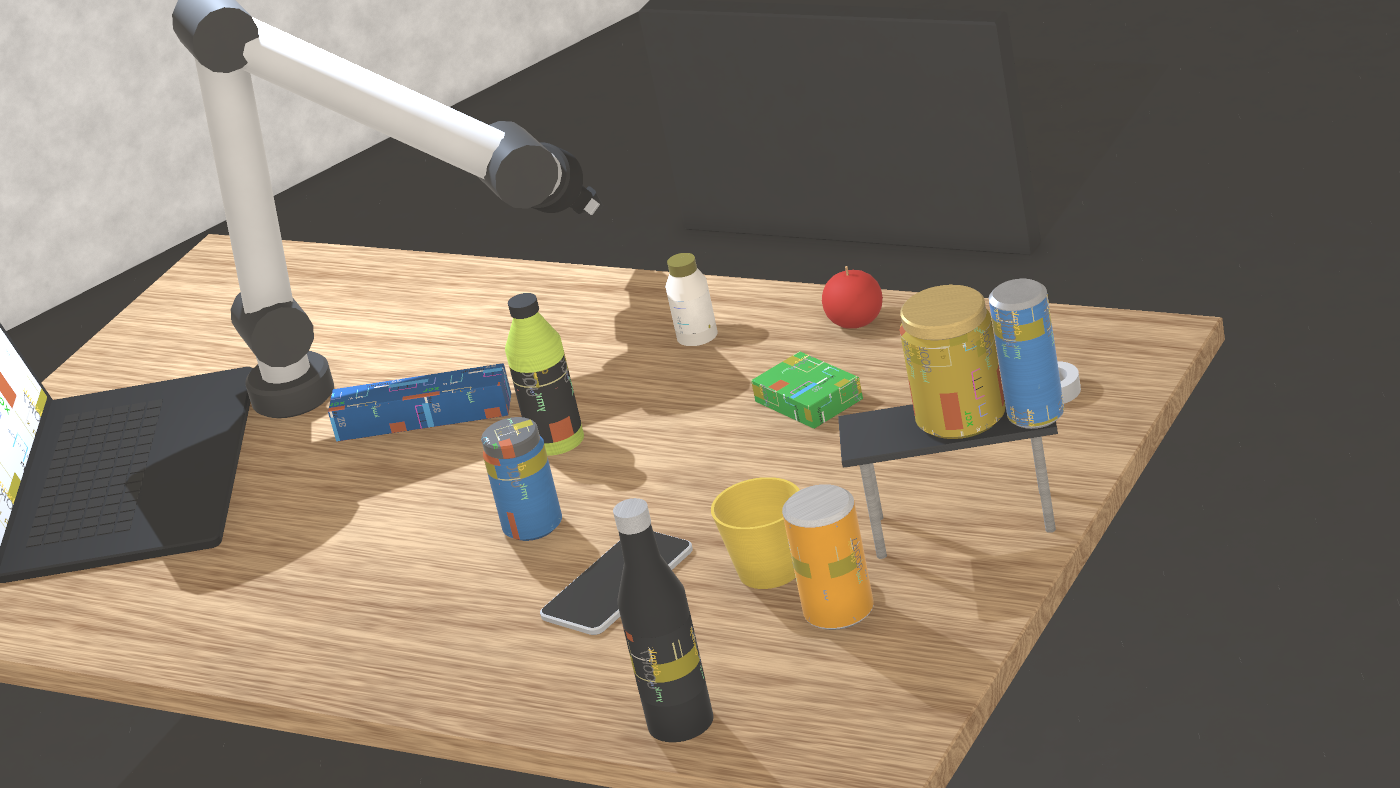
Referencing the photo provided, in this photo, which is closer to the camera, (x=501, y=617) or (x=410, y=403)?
(x=501, y=617)

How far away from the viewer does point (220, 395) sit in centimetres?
346.6

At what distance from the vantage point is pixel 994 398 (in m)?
2.903

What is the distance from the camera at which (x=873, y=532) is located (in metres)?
2.964

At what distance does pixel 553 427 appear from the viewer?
3.233 m

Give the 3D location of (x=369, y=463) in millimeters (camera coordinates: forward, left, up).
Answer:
(3305, 346, -73)

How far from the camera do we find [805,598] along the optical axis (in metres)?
2.886

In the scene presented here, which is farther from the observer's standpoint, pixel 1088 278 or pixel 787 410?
pixel 1088 278

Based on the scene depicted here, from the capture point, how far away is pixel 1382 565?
439.6 centimetres

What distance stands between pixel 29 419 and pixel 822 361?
88.5 centimetres

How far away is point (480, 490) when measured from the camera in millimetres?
3217

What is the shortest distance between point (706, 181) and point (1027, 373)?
2729 mm

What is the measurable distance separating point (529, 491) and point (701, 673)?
0.378m

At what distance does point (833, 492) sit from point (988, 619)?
182mm

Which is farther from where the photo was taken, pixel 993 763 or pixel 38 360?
pixel 38 360

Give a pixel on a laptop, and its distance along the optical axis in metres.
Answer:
[114, 469], 3.367 metres

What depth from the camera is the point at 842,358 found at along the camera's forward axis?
330.8 centimetres

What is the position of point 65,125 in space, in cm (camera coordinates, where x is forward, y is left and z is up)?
(575.1, 115.7, 49.0)

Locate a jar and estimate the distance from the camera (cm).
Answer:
(521, 479), 307.5 cm
